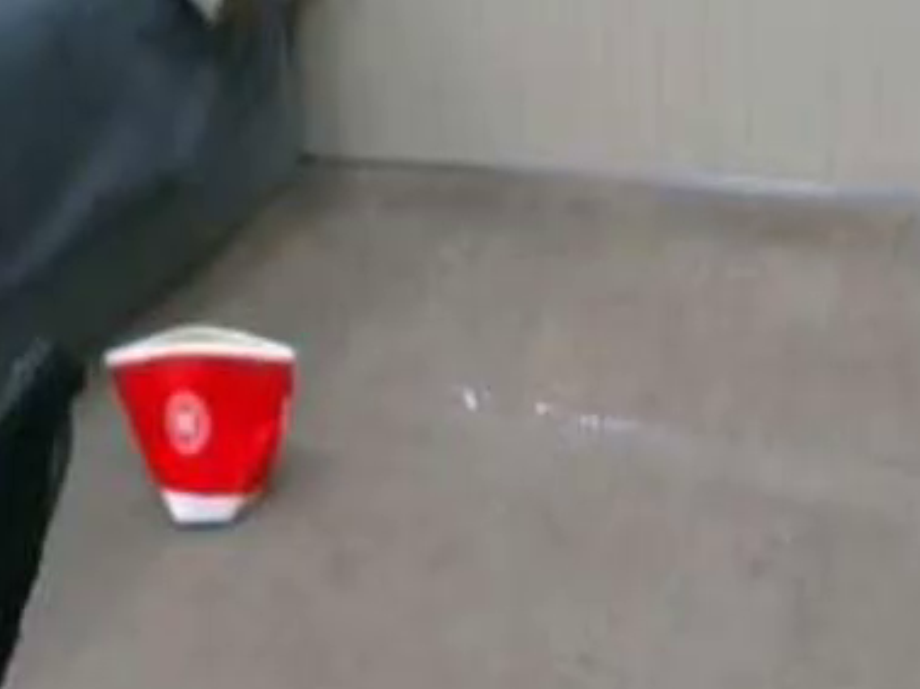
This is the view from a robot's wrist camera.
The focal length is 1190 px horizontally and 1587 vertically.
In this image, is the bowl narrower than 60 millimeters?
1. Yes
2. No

2. No

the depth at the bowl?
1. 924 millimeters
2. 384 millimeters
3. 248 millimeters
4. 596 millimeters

1. 924 millimeters

